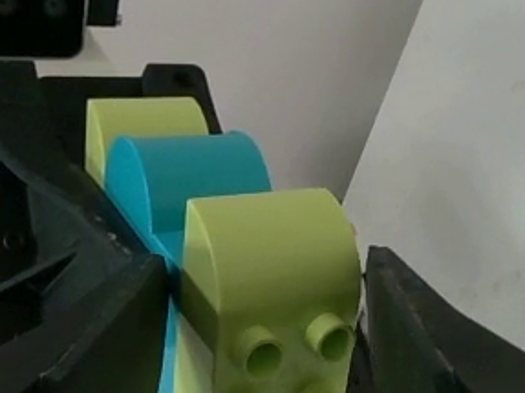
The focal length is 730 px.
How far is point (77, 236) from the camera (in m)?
0.18
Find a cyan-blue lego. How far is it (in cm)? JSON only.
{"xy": [156, 174], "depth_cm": 16.7}
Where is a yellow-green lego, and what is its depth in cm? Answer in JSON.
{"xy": [271, 287], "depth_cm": 13.6}
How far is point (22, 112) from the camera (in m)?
0.23
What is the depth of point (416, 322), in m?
0.10
